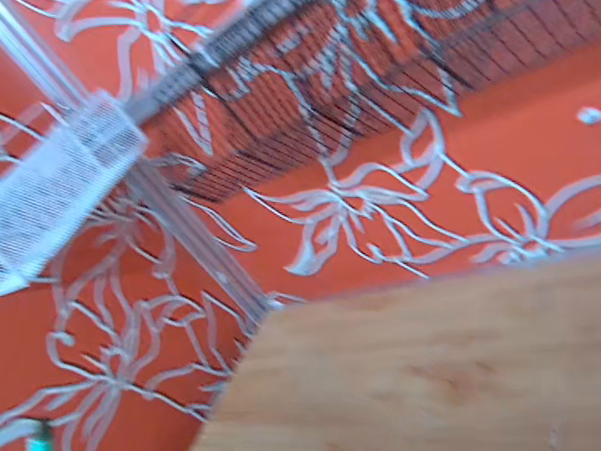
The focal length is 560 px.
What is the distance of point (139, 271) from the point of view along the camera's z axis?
2.966ft

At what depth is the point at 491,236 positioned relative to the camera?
708 millimetres

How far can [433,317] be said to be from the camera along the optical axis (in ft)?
2.32

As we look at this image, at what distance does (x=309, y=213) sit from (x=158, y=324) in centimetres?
30.7

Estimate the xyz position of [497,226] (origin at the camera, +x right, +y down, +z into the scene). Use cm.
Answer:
(24.2, 0.3, 69.5)

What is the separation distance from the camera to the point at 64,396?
30.75 inches

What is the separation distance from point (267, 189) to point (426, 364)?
0.34m

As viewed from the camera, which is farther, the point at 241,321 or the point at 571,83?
the point at 241,321

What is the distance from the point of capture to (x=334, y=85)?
65.8 centimetres

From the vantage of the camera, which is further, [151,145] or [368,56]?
[151,145]

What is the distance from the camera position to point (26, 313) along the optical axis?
2.526 feet

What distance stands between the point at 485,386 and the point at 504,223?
0.20 metres

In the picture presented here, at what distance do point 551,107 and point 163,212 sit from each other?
2.017 feet

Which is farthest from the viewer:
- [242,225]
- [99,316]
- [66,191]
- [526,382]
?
[242,225]

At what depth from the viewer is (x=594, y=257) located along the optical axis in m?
0.61

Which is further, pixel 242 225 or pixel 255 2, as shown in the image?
pixel 242 225

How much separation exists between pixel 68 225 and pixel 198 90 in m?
0.23

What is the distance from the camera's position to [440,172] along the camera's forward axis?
2.231ft

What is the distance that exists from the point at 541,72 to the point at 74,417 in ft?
2.35

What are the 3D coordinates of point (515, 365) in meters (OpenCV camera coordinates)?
(0.220, 0.136, 0.571)

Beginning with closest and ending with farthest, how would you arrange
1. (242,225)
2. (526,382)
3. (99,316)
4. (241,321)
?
(526,382)
(99,316)
(242,225)
(241,321)

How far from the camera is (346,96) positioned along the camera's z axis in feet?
2.18

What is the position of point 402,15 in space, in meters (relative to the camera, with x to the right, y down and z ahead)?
(0.100, -0.192, 0.571)
